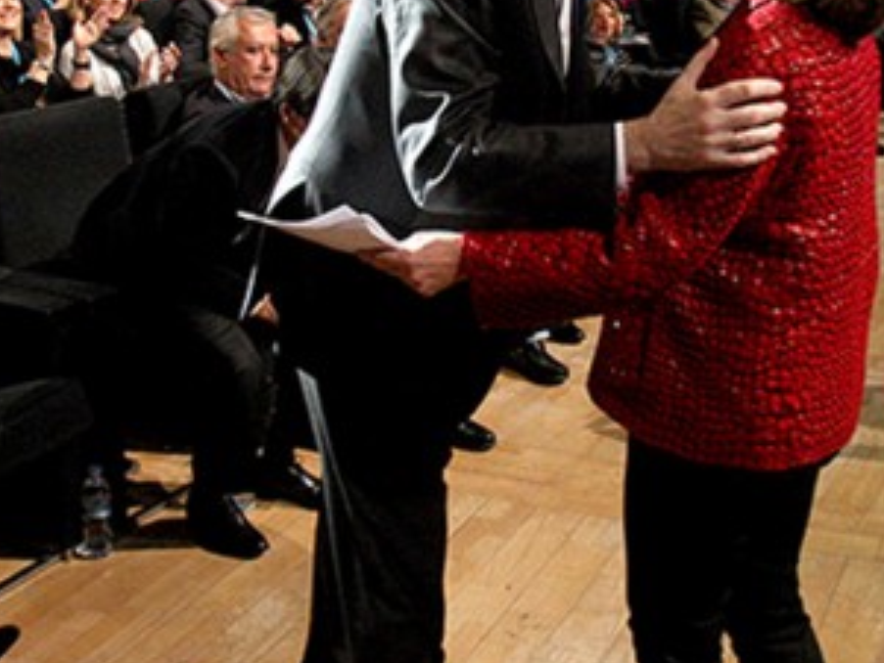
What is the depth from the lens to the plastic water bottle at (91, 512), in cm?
259.4
